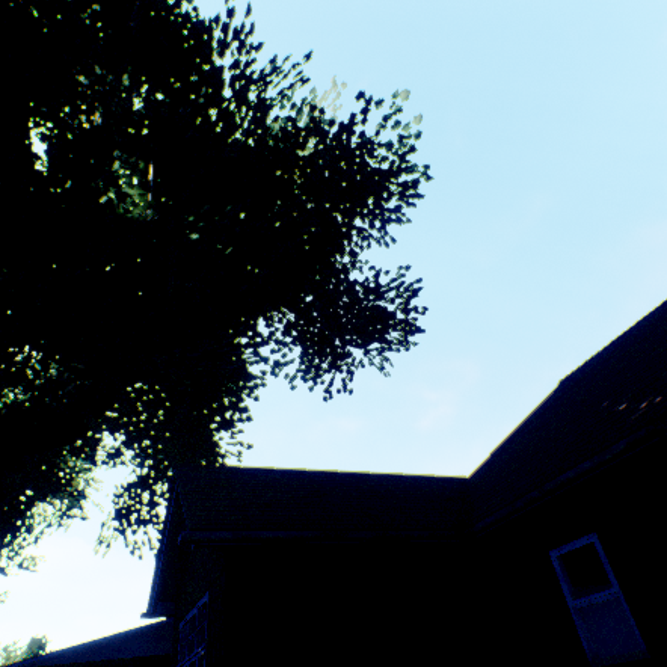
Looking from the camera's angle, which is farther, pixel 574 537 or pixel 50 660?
pixel 50 660

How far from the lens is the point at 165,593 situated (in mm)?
11737

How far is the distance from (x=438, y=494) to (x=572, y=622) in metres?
4.55

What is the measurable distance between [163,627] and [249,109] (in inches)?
1031

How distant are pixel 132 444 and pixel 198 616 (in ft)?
46.4

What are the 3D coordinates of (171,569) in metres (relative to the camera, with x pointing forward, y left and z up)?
(11.64, 3.83, -5.55)

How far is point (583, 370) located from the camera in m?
13.3

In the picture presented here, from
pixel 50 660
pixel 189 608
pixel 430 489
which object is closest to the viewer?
pixel 189 608

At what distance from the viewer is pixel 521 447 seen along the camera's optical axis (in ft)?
38.3

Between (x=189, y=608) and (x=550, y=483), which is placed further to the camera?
(x=189, y=608)

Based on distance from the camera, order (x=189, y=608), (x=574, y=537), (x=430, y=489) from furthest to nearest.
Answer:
1. (x=430, y=489)
2. (x=189, y=608)
3. (x=574, y=537)

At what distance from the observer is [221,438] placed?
22563 mm

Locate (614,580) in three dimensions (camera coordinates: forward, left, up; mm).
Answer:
(7063, -4066, -3556)

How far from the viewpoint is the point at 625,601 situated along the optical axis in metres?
6.89

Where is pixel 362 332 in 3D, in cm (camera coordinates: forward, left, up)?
(1617, -98, 5)

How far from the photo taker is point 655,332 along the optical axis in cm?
1031

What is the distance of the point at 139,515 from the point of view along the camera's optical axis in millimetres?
20427

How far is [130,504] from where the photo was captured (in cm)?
2134

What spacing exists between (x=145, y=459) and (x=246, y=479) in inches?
568

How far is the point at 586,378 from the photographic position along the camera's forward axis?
40.0ft

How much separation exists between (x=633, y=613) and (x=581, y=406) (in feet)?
14.1

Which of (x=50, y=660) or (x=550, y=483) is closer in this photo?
(x=550, y=483)

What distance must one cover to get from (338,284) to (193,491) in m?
10.4
